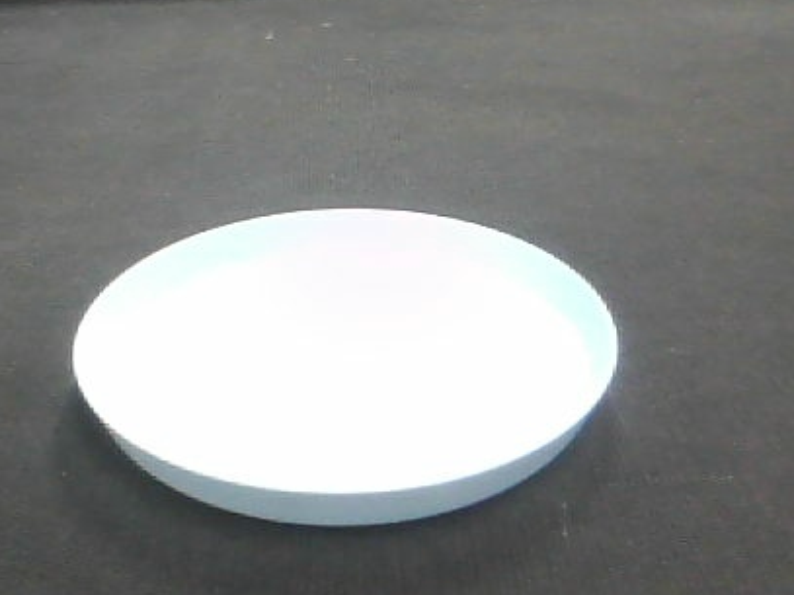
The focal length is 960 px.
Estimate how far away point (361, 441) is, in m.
0.30
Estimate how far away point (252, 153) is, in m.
0.55
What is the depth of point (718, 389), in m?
0.33
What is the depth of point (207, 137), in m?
0.58
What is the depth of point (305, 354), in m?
0.34
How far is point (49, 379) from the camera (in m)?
0.34
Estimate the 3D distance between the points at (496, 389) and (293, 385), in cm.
6.9
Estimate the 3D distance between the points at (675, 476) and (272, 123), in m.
0.38
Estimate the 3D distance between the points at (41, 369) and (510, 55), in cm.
49.1
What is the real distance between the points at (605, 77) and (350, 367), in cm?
42.1
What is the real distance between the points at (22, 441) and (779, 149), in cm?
44.5
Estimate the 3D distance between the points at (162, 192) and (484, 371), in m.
0.24
